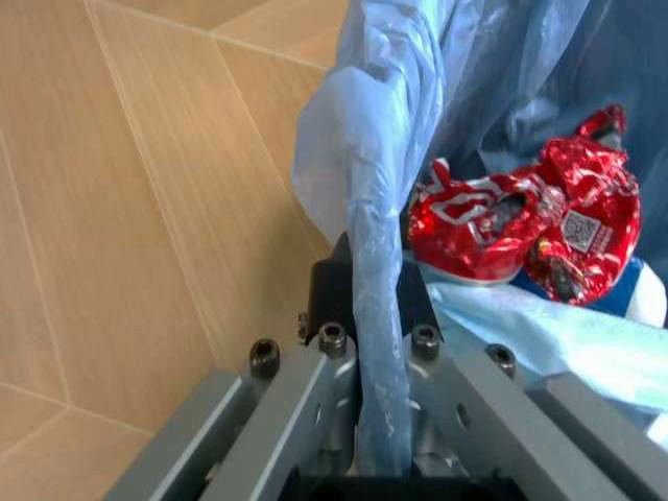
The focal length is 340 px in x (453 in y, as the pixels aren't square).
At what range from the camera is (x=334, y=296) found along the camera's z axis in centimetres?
11.5

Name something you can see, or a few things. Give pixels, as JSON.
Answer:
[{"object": "crinkled light-blue bag", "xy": [365, 136]}, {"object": "crushed red-white wrapper", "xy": [522, 224]}]
